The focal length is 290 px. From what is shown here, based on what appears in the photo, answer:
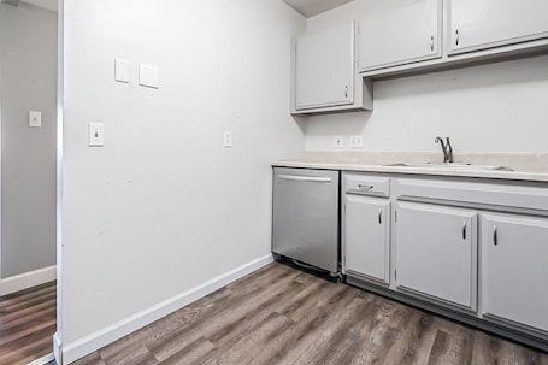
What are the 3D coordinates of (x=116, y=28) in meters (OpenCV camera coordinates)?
(-0.84, -0.82, 1.35)

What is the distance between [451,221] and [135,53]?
2.04 meters

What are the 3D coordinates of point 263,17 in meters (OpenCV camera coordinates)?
(-0.11, -1.42, 2.36)

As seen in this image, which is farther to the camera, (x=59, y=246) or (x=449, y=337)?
(x=449, y=337)

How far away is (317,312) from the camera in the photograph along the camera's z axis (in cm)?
195

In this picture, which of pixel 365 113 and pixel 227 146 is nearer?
pixel 227 146

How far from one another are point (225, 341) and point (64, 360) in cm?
77

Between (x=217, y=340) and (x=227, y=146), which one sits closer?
(x=217, y=340)

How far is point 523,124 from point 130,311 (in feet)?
8.86

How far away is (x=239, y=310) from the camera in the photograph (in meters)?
1.90

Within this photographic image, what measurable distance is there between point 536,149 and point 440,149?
0.50 metres

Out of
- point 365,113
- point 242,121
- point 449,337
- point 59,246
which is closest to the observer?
point 59,246

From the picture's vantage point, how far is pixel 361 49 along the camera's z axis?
2376mm

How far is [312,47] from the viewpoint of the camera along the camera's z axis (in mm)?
2597

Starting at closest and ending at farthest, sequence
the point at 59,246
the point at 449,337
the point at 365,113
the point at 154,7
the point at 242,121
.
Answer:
the point at 59,246
the point at 154,7
the point at 449,337
the point at 242,121
the point at 365,113

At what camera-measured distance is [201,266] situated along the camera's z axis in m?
2.02

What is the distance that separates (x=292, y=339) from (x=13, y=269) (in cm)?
202

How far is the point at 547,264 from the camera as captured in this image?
1.68m

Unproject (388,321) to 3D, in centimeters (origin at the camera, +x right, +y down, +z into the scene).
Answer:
(64, 80, 193)

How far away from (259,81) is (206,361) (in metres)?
1.96

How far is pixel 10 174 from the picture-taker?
1.86 m

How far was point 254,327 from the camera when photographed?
5.73 feet

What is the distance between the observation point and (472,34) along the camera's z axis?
1.97 m
